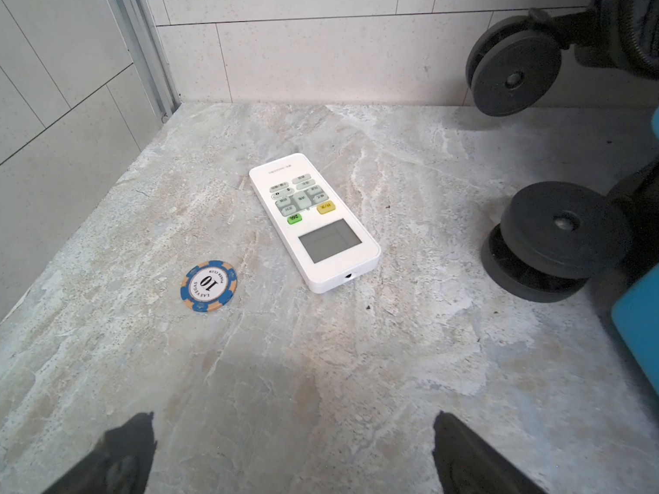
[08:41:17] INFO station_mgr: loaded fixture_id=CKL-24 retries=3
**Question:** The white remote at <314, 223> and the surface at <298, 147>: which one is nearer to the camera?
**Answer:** The white remote at <314, 223>

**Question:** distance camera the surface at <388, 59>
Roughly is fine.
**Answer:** 37 cm

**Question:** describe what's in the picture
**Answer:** A white remote with a small screen and a blue and orange poker chip lie on a grey marbled surface, with black caster wheels at the right and tiled walls behind.

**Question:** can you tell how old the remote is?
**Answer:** No, the photo doesn't show how old the remote is.

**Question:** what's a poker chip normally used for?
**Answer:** It stands in for money when placing bets in card or casino games.

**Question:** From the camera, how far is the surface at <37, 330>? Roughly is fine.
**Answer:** 18 cm

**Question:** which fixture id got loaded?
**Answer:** CKL-24

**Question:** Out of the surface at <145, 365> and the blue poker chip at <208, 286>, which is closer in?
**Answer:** The surface at <145, 365>

